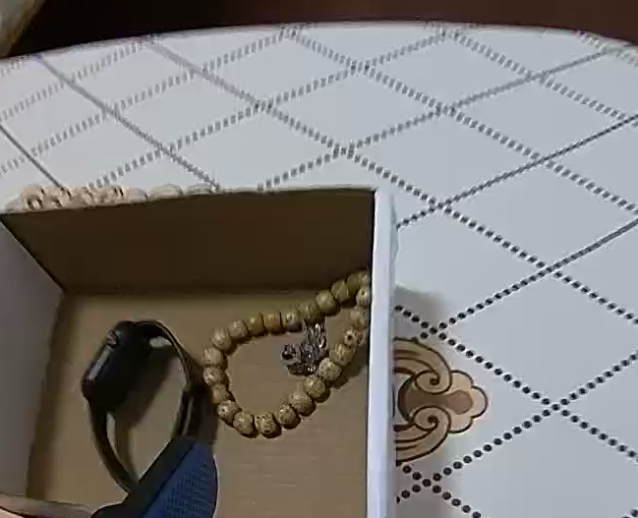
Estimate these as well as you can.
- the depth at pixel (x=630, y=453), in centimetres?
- 21.8 centimetres
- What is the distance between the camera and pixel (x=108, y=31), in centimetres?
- 118.6 centimetres
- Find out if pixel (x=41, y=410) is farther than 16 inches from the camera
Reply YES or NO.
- NO
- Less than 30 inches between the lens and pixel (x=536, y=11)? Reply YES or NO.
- NO
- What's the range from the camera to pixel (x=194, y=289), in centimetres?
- 28.6 centimetres
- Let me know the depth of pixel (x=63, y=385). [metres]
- 0.275 metres
